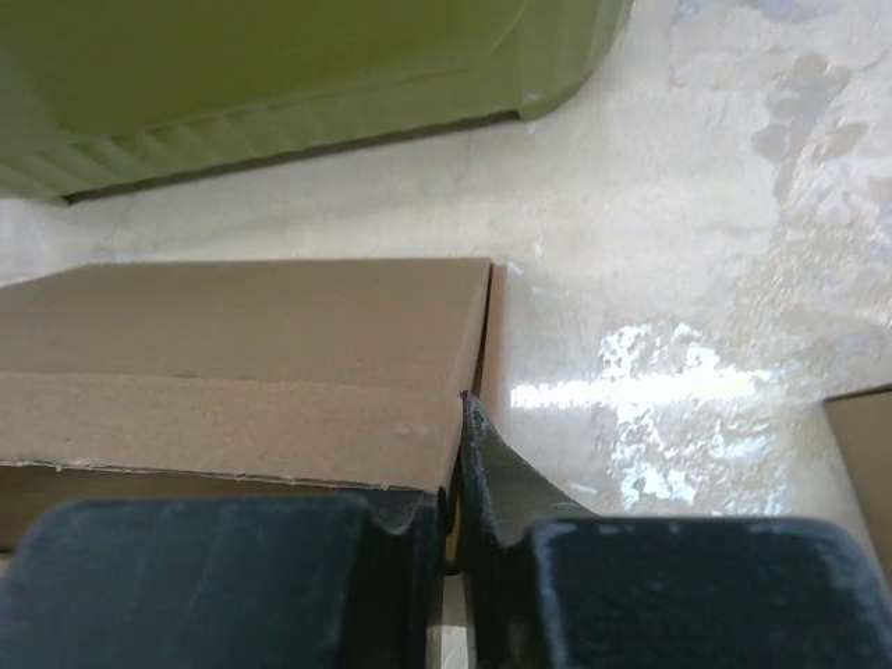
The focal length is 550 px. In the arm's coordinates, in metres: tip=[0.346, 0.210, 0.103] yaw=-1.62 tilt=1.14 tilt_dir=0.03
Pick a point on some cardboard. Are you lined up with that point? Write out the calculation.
Cardboard: at (859, 417)
Spot straight below the gripper: (451, 408)
Error right in the image ≈ 0.141 m
Error up in the image ≈ 0.005 m
Image right, in the arm's axes = (cos(yaw), sin(yaw)) = (cos(-1.62), sin(-1.62)) = (-0.049, -0.999)
Image up, in the arm's axes = (-sin(yaw), cos(yaw)) = (0.999, -0.049)
Move = error right * image right + error up * image up = 0.141 * (-0.049, -0.999) + 0.005 * (0.999, -0.049) = (-0.002, -0.141) m
New position = tip + move = (0.346, 0.210) + (-0.002, -0.141) = (0.344, 0.069) m
Distance to move = sqrt((-0.002)^2 + (-0.141)^2) = 0.141 m
Lined up (within 0.02 m)? 0.141 >= 0.02, so no
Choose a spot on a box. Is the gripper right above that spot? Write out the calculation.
Box: at (162, 379)
Spot straight below the gripper: (451, 408)
Error right in the image ≈ -0.058 m
Error up in the image ≈ 0.002 m
Image right, in the arm's axes = (cos(yaw), sin(yaw)) = (cos(-1.62), sin(-1.62)) = (-0.049, -0.999)
Image up, in the arm's axes = (-sin(yaw), cos(yaw)) = (0.999, -0.049)
Move = error right * image right + error up * image up = -0.058 * (-0.049, -0.999) + 0.002 * (0.999, -0.049) = (0.005, 0.058) m
New position = tip + move = (0.346, 0.210) + (0.005, 0.058) = (0.351, 0.268) m
Distance to move = sqrt(0.005^2 + 0.058^2) = 0.058 m
Lined up (within 0.02 m)? 0.058 >= 0.02, so no
